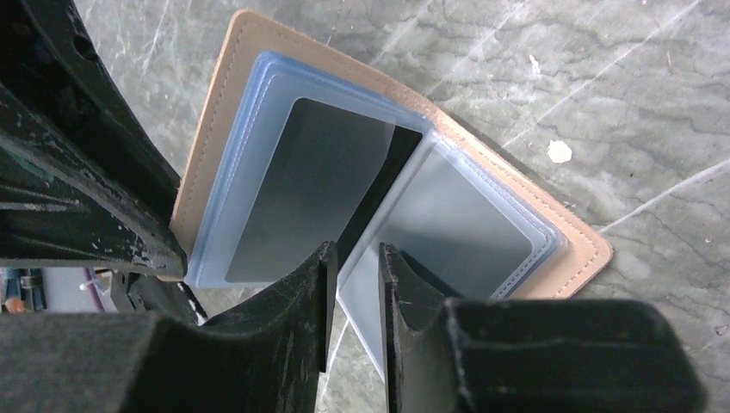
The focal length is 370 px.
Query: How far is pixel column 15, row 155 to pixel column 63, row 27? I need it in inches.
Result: As the crow flies, pixel column 15, row 155 to pixel column 63, row 27 is 1.8in.
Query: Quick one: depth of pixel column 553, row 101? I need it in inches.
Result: Along the camera's viewing axis, pixel column 553, row 101 is 4.7in out.
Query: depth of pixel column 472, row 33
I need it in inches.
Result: The camera depth at pixel column 472, row 33 is 5.3in.
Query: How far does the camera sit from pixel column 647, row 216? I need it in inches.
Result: From where the picture was taken, pixel column 647, row 216 is about 4.2in away.
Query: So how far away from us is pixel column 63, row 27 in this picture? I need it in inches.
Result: From the viewpoint of this photo, pixel column 63, row 27 is 4.8in away.
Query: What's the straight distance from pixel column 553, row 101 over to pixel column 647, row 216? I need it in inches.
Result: Measured in 3D, the distance from pixel column 553, row 101 to pixel column 647, row 216 is 1.7in.
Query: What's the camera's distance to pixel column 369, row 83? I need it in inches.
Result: Seen from the camera, pixel column 369, row 83 lies at a depth of 5.3in.
